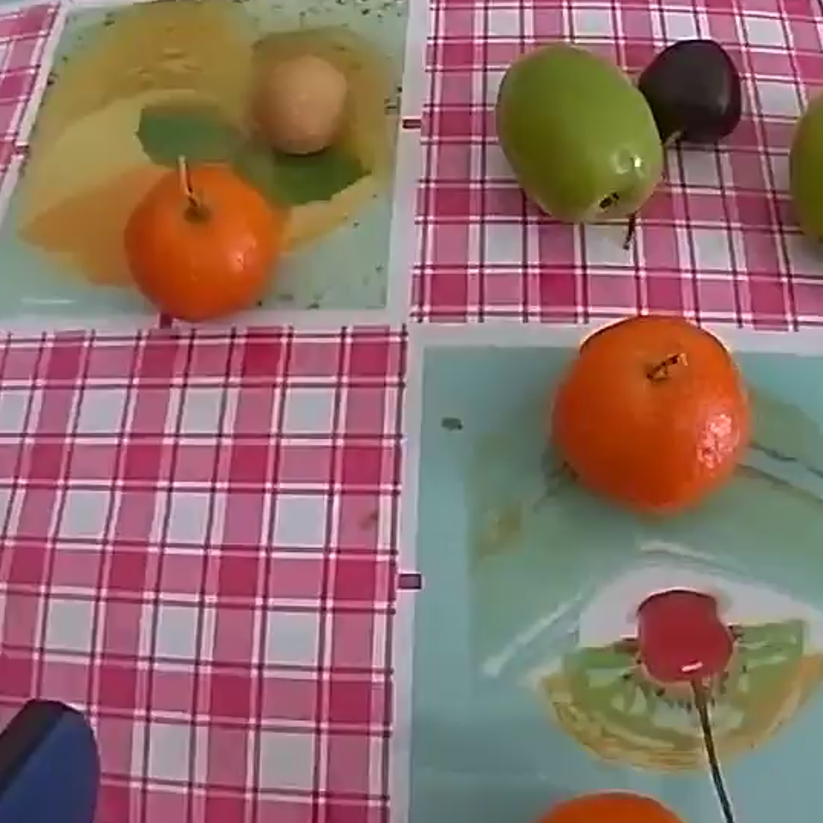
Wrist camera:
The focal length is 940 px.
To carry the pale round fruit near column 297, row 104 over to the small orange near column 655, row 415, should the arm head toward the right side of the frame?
yes
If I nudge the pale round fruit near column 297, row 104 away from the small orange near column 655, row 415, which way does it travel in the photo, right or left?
left
